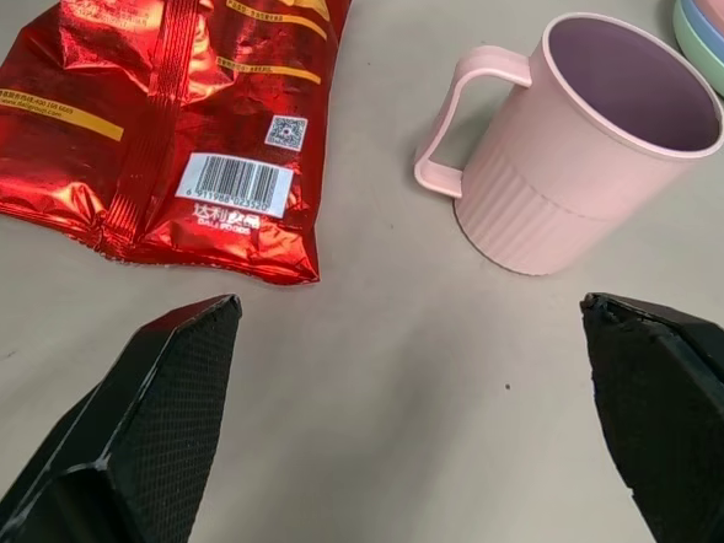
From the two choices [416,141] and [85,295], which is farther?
[416,141]

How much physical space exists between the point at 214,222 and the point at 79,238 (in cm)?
5.2

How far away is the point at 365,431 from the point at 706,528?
0.428 ft

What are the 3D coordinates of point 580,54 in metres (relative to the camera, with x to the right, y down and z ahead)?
(0.102, -0.101, 0.224)

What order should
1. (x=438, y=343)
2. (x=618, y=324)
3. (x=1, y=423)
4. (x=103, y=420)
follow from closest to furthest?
(x=103, y=420) < (x=618, y=324) < (x=1, y=423) < (x=438, y=343)

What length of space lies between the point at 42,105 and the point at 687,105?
0.853 ft

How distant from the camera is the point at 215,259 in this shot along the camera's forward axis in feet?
0.649

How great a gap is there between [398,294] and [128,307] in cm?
11.0

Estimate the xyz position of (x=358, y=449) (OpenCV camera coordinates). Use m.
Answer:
(-0.001, 0.065, 0.178)

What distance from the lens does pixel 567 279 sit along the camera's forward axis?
25.0 centimetres

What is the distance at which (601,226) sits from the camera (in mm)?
216

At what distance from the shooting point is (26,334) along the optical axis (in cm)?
16.7

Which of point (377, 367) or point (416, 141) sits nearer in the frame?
point (377, 367)

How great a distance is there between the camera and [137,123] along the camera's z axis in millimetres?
200

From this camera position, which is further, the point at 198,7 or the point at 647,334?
the point at 198,7

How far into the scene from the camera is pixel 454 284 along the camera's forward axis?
0.752ft

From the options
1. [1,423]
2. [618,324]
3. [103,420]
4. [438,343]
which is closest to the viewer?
[103,420]

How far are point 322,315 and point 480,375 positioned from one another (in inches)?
2.84

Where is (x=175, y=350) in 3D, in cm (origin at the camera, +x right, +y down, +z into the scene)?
(-2.8, 1.2, 7.3)

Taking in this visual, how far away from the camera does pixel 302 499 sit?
164mm

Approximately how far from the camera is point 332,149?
25.2 centimetres

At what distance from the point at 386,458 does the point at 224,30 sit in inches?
7.52

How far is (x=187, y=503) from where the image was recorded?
0.245ft
